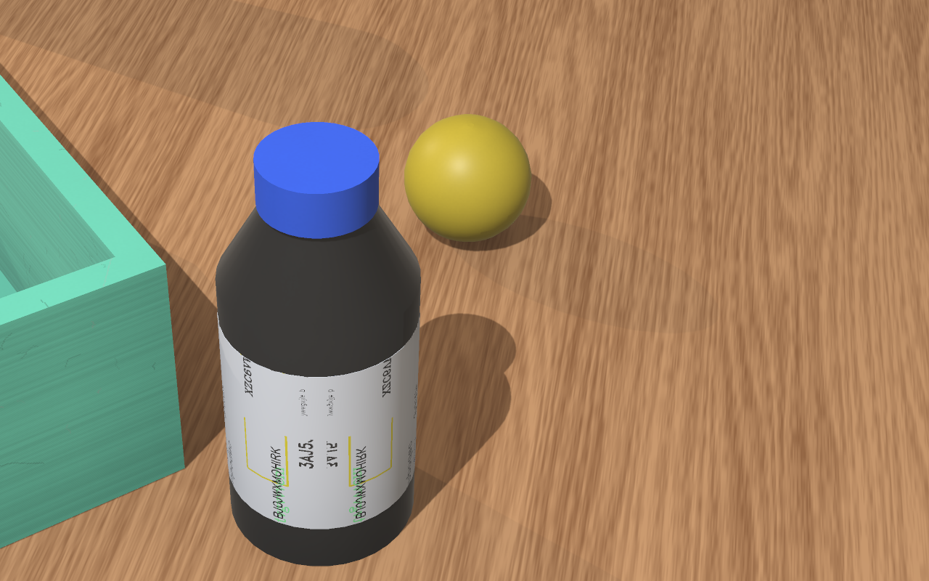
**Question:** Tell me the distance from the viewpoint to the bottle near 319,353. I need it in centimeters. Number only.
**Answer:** 39.9

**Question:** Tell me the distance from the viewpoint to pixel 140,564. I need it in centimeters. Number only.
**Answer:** 44.6

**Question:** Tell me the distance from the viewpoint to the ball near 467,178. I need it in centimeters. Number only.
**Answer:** 53.2

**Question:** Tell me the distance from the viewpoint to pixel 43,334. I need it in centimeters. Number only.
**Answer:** 41.5

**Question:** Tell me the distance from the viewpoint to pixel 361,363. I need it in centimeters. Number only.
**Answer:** 40.5

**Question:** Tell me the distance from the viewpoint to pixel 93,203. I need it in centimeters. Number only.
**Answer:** 44.5

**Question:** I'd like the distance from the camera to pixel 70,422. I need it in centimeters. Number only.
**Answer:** 43.7

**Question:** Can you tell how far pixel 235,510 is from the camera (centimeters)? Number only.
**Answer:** 45.5

